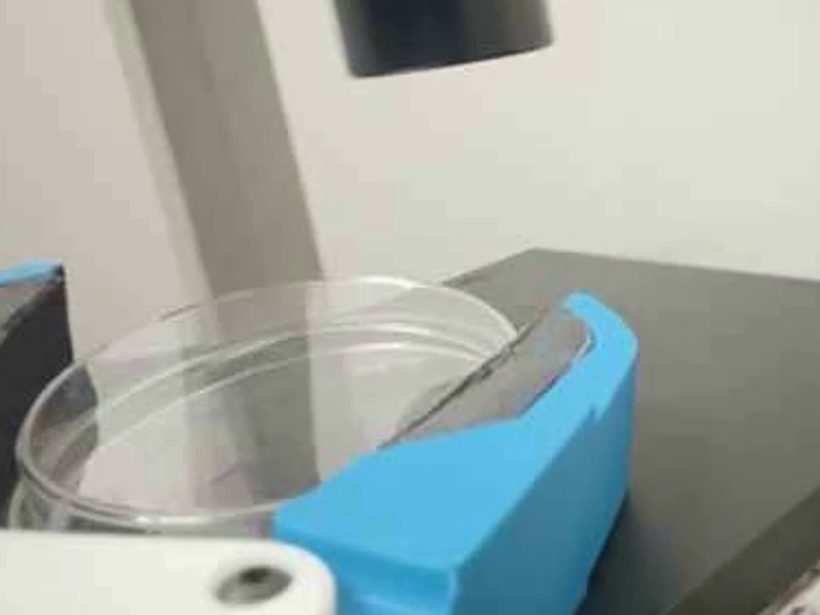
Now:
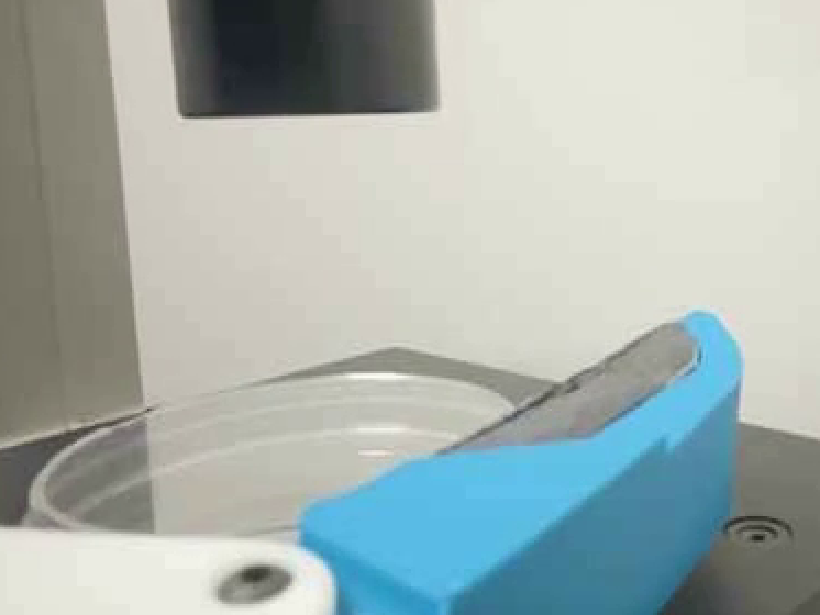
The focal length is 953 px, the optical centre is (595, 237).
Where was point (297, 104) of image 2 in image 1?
moved
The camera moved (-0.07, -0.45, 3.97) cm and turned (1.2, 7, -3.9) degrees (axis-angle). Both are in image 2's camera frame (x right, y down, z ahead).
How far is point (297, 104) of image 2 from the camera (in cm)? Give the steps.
Match in image 1: it moved, so can't triangulate
Estimated depth: about 14.6 cm
